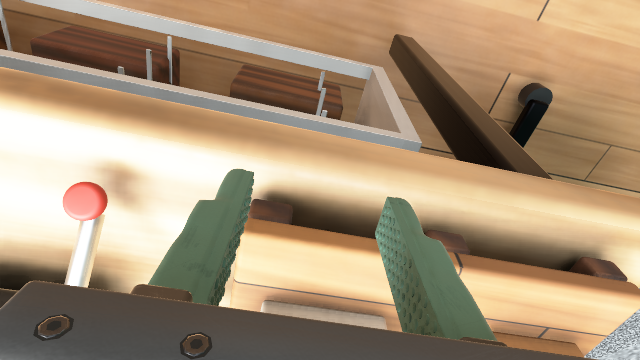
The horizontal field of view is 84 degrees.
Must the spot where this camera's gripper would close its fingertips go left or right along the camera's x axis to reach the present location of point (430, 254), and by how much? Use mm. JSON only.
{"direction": "right", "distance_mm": 37}

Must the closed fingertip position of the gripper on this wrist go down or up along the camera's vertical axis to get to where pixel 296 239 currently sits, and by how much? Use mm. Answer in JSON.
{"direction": "down", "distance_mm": 23}

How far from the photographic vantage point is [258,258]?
201 mm

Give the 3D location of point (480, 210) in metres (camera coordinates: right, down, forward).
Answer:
(0.106, 0.020, 0.235)

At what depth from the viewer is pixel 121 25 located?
0.868 meters

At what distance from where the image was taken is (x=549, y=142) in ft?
3.448

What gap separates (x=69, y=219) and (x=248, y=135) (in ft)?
0.448

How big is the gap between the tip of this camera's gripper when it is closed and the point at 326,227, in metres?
0.093

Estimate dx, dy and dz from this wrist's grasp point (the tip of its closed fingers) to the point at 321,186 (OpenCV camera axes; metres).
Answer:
(0.002, -0.006, 0.071)

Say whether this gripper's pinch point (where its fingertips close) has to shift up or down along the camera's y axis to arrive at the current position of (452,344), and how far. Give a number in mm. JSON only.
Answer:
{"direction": "down", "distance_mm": 20}

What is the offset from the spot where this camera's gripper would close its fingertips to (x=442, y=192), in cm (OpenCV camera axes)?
(8.0, -0.2, 7.7)

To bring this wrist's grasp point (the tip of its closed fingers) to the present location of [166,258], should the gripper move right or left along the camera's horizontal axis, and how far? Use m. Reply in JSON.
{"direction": "left", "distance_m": 0.037}

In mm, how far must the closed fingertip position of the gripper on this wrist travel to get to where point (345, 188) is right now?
74

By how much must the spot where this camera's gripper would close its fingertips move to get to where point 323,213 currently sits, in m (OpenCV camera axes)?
(0.003, 0.012, 0.083)

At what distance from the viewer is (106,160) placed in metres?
0.212

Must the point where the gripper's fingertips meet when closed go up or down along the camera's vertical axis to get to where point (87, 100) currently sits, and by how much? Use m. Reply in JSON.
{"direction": "up", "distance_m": 0.057}

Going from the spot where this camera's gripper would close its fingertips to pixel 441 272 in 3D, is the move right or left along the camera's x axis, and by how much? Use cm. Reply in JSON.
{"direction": "right", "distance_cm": 3.8}

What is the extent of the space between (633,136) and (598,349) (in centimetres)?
73.3

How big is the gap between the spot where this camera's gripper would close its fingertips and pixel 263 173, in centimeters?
7.5

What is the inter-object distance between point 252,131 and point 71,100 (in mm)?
105
